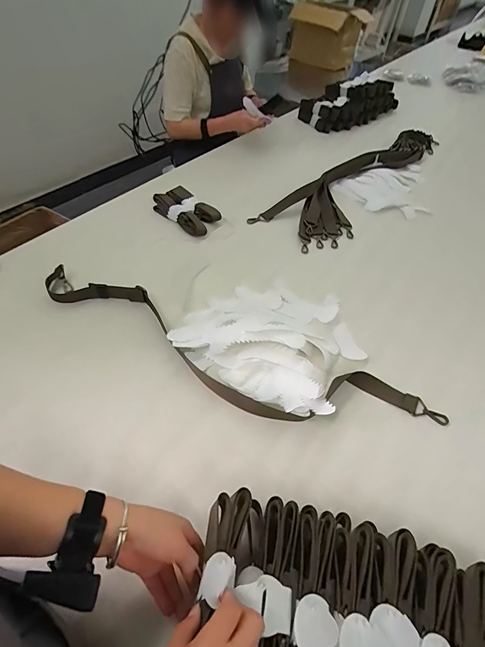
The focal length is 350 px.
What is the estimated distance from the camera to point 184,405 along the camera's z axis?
2.113ft

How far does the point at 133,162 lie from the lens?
2.617 meters

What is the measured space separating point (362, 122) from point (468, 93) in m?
1.022

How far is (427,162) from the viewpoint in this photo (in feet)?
4.679

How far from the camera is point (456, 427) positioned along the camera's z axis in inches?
24.61

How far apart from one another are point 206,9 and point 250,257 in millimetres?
1041

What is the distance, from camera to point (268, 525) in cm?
45.1

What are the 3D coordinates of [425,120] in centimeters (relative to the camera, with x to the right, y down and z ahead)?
(89.5, -99.4, 173.7)

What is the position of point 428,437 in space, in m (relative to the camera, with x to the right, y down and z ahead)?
(0.314, 0.192, 0.599)

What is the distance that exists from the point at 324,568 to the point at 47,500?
31.3cm

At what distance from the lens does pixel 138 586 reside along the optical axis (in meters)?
0.450

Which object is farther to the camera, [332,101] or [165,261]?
[332,101]

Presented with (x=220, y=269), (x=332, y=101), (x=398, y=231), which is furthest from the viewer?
(x=332, y=101)

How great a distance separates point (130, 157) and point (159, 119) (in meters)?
1.282

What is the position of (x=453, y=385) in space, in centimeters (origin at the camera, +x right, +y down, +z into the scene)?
(41.1, 12.1, 69.2)

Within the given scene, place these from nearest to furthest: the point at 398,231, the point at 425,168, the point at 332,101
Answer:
1. the point at 398,231
2. the point at 425,168
3. the point at 332,101

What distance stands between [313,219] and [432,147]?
2.893 ft

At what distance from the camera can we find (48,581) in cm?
34.3

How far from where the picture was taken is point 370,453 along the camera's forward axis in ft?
1.871

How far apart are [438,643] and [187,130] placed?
146.9cm

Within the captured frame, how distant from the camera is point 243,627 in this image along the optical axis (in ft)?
1.093

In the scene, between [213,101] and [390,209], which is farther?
[213,101]

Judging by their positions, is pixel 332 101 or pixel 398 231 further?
pixel 332 101
